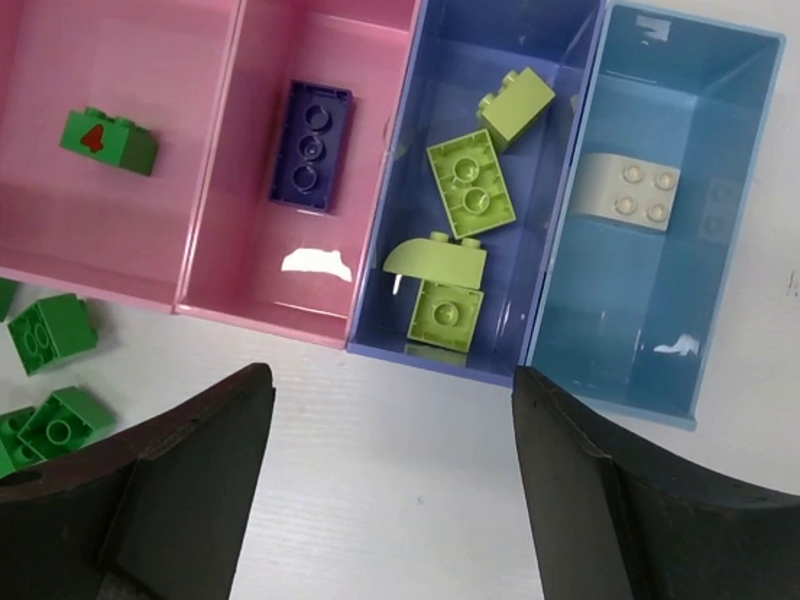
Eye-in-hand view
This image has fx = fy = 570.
Operator: I'm curious how wide the dark purple-blue lego at (320,109) is.
Robot: 3.2 cm
Operator: Could you tell me the width of the green lego at (96,136)?
Robot: 2.4 cm
Operator: How long is the dark purple-blue lego at (320,109) in actual size?
Robot: 6.1 cm
